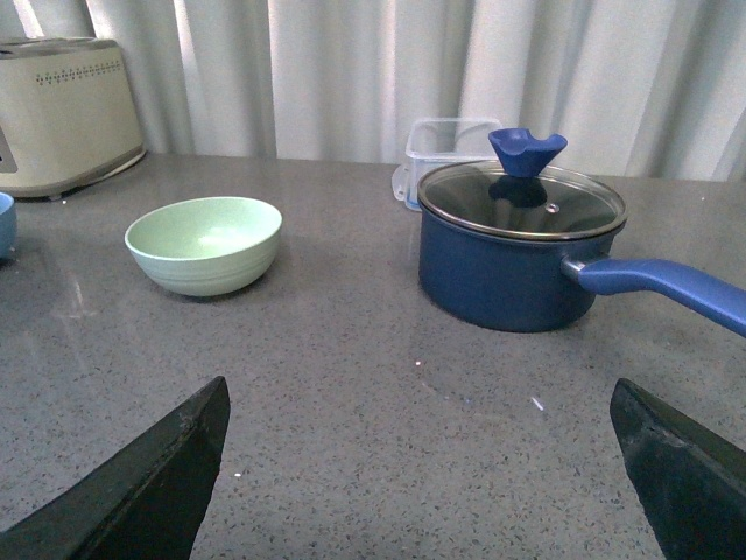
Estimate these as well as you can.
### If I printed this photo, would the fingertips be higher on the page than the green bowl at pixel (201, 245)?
No.

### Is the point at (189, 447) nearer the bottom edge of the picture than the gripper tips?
Yes.

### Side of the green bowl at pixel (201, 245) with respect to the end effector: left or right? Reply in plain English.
From the hand's current position, the green bowl at pixel (201, 245) is to the left.

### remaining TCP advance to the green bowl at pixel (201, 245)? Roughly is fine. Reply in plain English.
Looking down the gripper's axis, the fingertips are behind the green bowl at pixel (201, 245) by 35cm.

